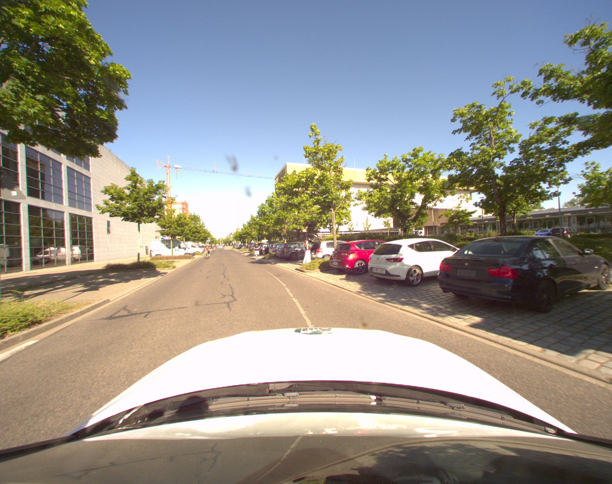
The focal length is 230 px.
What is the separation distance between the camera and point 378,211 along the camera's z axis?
767 inches

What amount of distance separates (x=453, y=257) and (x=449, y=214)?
33.0 m

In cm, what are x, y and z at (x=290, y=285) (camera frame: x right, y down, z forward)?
(-73, 162, 842)

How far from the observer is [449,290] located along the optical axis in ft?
16.6

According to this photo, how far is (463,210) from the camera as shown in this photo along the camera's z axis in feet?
106

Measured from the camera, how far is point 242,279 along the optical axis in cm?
1037

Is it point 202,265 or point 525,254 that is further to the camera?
point 202,265

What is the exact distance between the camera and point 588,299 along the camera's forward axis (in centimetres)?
487

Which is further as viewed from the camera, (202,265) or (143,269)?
(202,265)

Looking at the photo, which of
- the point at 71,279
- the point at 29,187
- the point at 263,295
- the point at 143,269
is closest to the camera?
the point at 263,295

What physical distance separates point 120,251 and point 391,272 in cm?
4170

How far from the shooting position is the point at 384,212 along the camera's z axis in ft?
62.4

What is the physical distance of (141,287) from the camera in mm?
9724

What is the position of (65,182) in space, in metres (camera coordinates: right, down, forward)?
(-24.57, -5.79, 22.95)

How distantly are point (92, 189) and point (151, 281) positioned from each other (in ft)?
86.6

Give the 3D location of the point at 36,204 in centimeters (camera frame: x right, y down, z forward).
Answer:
(-2302, -299, 1927)

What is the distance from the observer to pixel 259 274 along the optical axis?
11517 mm

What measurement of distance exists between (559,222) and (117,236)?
79.3m

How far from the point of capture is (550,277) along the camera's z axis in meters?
4.44

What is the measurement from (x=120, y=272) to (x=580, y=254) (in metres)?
21.2

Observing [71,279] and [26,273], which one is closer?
[71,279]

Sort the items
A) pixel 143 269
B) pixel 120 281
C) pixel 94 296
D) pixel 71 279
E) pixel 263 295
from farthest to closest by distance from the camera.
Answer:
1. pixel 143 269
2. pixel 71 279
3. pixel 120 281
4. pixel 94 296
5. pixel 263 295

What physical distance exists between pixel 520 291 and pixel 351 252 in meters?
6.09
